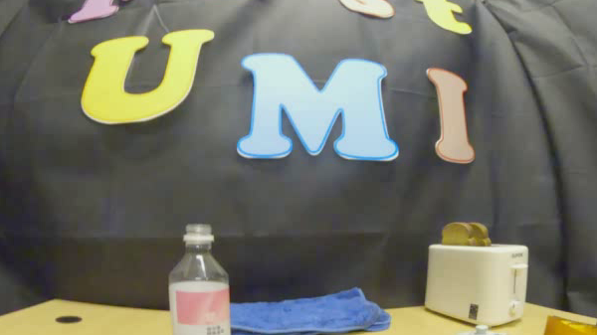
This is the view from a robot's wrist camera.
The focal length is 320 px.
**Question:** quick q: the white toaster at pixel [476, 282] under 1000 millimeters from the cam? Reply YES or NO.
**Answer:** YES

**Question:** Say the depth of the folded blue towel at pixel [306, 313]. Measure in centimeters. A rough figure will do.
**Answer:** About 53 centimeters.

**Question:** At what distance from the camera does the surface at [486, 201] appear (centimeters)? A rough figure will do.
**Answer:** Around 77 centimeters.

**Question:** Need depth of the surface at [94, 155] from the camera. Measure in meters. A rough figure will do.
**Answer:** Roughly 0.66 meters from the viewpoint.

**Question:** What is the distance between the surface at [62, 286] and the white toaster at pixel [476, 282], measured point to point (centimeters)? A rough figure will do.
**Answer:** It comes to 92 centimeters.

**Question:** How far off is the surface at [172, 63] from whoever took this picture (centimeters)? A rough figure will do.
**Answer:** Its depth is about 75 centimeters.

